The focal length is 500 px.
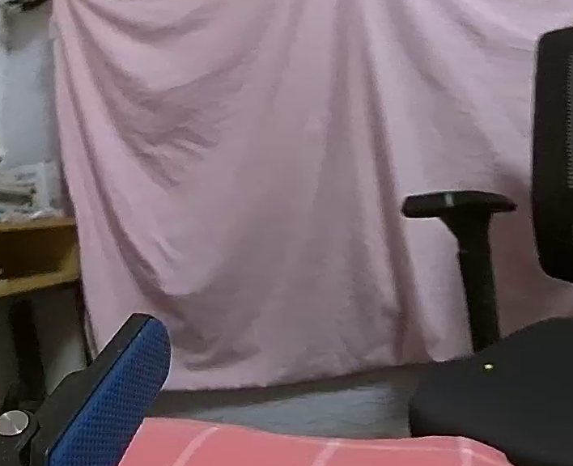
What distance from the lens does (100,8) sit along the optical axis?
1194 millimetres

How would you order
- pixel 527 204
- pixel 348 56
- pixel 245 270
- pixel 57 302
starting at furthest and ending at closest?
pixel 57 302 > pixel 245 270 > pixel 348 56 > pixel 527 204

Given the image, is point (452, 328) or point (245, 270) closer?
point (452, 328)

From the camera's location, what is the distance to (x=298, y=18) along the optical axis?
1064 millimetres

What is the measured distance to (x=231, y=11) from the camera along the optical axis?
3.612 ft

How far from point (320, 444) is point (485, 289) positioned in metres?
0.383

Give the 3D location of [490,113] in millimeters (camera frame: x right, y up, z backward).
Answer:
(422, 245, -953)

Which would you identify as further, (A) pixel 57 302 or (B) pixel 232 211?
(A) pixel 57 302

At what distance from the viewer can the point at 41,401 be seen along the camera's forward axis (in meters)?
1.360

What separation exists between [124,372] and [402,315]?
3.139 feet

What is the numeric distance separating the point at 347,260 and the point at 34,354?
100.8cm

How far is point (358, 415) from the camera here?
1.110 metres

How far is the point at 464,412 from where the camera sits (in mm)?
447

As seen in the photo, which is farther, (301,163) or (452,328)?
(301,163)

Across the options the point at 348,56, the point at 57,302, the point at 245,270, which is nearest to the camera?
the point at 348,56

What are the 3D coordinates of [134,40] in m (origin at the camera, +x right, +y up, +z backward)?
(-0.405, 0.475, -1.172)

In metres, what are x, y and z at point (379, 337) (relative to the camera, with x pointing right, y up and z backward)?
(0.193, -0.227, -1.043)

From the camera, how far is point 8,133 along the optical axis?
1.336 m

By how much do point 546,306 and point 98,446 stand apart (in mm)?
1019

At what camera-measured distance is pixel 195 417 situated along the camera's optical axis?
1235 millimetres

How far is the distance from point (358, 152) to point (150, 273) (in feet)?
1.843

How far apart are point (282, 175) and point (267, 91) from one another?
195mm

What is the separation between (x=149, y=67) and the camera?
3.799ft
